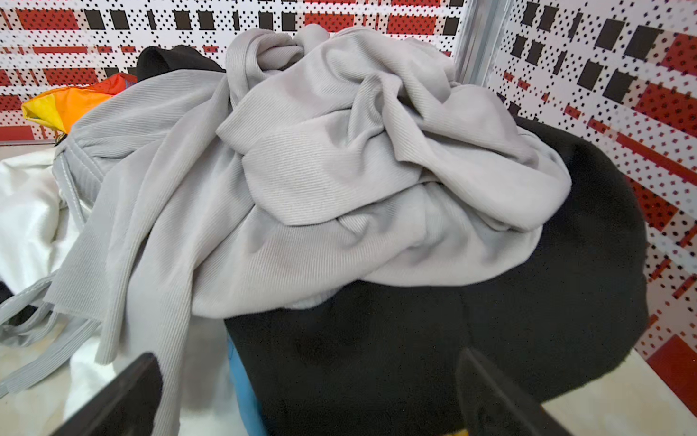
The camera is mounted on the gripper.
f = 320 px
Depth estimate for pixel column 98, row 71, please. Around 0.395 m
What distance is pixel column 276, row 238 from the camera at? Around 0.131 m
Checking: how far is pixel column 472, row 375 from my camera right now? Around 0.093 m
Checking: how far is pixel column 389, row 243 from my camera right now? Around 0.139 m
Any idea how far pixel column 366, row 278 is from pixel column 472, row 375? Around 0.056 m
